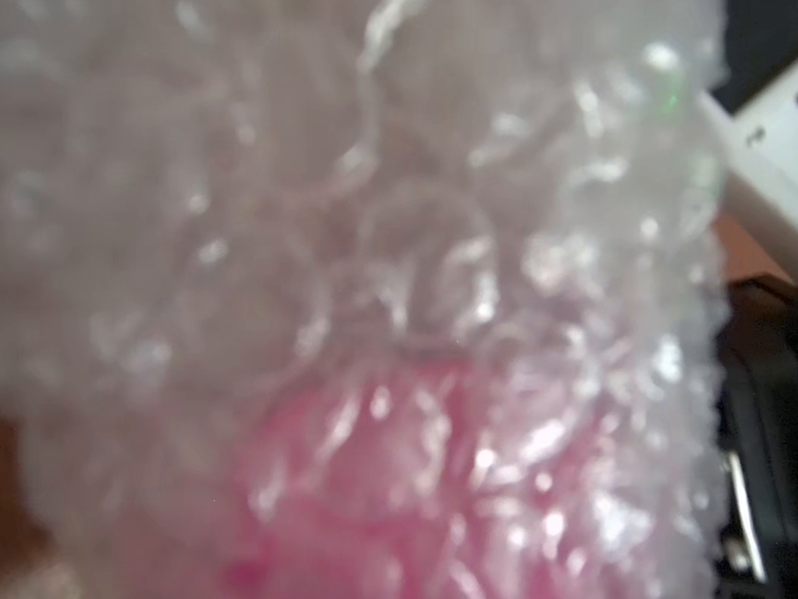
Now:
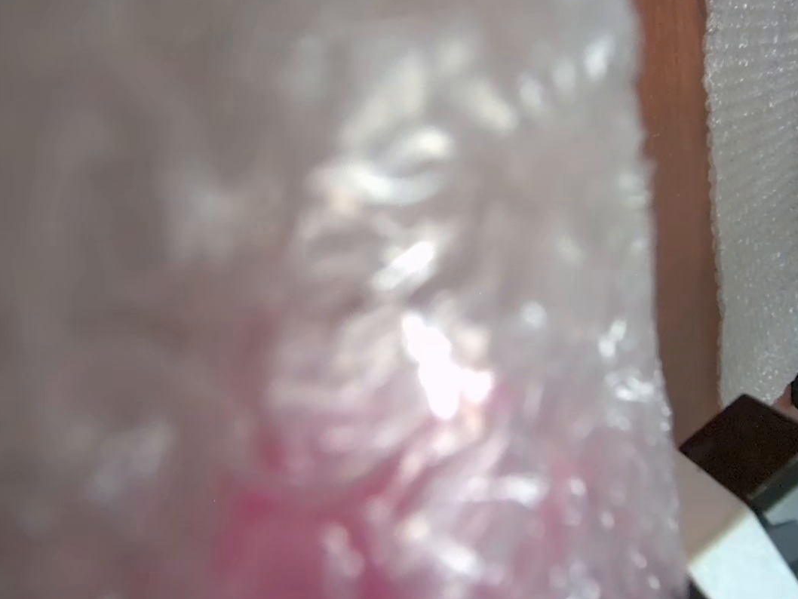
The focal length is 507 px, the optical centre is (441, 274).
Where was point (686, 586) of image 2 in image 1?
moved
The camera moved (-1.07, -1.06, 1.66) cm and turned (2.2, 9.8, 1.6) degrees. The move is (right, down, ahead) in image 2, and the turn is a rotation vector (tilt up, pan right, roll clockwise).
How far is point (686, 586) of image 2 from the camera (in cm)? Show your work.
Same point in image 1: it moved, so can't triangulate
Depth by eye ≈ 8.3 cm
